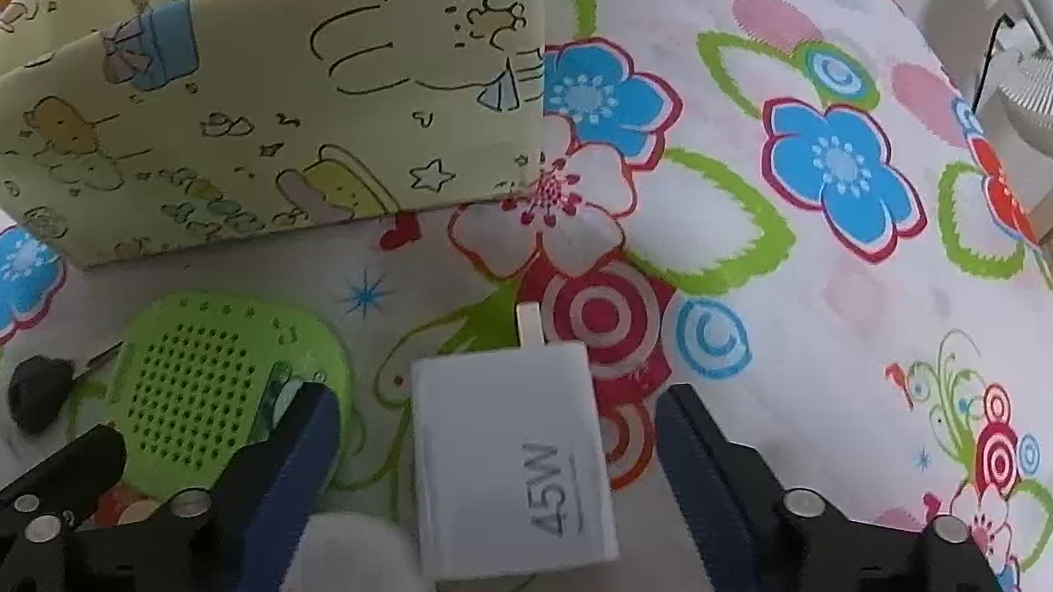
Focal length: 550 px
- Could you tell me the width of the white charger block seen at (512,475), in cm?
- 4.4 cm.
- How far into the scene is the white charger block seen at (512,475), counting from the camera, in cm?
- 11.9 cm.
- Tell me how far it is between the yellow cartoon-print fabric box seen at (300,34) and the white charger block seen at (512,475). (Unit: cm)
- 11.2 cm.
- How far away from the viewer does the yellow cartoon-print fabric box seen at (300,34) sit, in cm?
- 11.3 cm.
